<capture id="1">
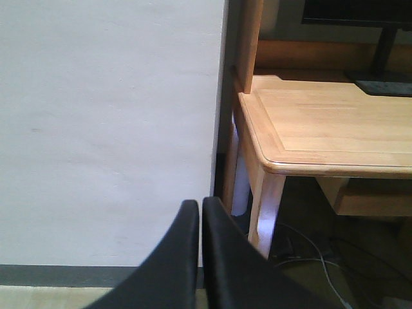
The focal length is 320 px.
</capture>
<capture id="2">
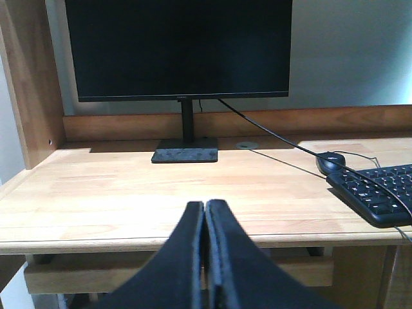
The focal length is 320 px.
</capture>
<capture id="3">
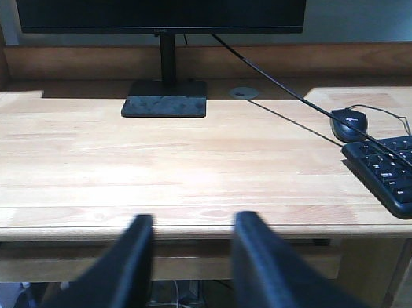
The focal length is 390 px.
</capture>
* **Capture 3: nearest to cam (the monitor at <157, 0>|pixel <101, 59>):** monitor at <157, 0>
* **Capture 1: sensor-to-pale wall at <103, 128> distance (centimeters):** 80.8
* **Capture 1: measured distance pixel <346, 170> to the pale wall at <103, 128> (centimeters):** 56.4
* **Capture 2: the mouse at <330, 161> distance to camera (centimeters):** 69.2
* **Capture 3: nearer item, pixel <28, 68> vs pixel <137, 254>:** pixel <137, 254>
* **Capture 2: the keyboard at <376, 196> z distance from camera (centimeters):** 57.3
